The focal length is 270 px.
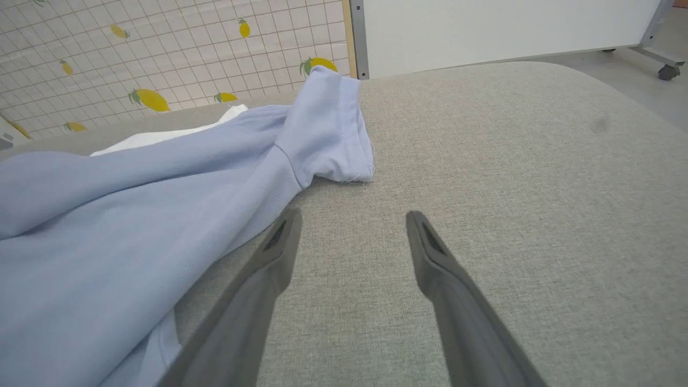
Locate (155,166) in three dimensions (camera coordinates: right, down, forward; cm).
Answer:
(-15.7, -2.1, 21.8)

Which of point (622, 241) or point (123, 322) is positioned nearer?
point (123, 322)

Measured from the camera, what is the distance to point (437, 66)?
1.013 m

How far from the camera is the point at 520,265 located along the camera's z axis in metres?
0.154

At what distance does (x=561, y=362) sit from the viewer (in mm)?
122

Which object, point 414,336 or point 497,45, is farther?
point 497,45

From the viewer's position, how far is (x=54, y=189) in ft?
0.668

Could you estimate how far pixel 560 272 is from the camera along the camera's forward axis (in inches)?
5.88

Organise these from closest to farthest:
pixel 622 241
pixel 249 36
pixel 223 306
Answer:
pixel 223 306
pixel 622 241
pixel 249 36

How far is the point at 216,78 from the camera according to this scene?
2.750 feet

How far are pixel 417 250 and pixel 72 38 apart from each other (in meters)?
1.134

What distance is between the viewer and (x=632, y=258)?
152 millimetres

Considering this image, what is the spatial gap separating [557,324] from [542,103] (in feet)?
0.800

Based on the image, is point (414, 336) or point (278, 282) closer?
point (278, 282)

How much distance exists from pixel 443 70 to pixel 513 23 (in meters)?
0.842

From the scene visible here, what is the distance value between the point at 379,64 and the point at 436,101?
0.800m

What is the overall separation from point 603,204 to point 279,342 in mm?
233

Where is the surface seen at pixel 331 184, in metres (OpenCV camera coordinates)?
(-0.010, -0.007, 0.218)

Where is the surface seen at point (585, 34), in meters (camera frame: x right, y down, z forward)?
(0.920, -0.602, 0.959)

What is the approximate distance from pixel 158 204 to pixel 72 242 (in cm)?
6.8

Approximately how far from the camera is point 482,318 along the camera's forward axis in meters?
0.062

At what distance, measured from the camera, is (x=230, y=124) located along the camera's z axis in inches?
10.08

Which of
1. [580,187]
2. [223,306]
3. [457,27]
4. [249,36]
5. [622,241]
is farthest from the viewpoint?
[457,27]
